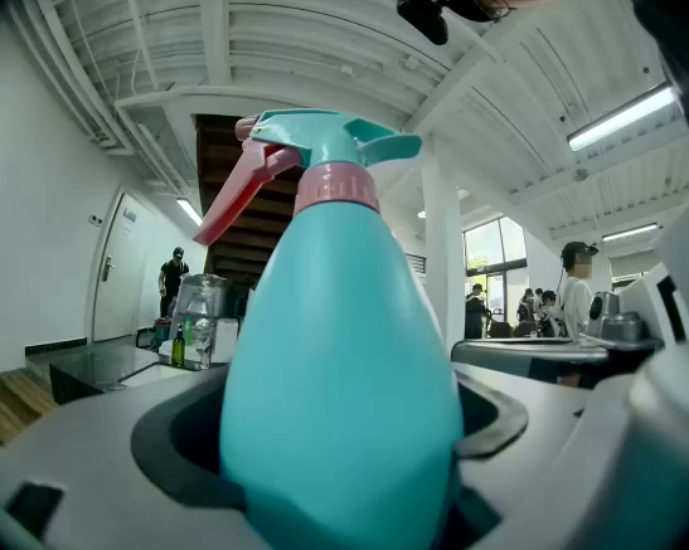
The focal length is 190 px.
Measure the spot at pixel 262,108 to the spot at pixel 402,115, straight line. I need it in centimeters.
Around 121.7 centimeters, point to point.
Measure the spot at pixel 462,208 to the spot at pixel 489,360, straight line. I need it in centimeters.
Around 750.9 centimeters, point to point.
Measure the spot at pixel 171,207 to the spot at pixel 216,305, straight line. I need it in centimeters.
Around 260.0 centimeters, point to point.
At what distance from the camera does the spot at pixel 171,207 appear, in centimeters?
The camera is 263.7 centimeters from the spot at pixel 171,207.
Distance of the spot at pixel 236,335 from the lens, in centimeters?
Depth: 136.8 centimeters.
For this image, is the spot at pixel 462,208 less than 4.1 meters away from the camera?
No.
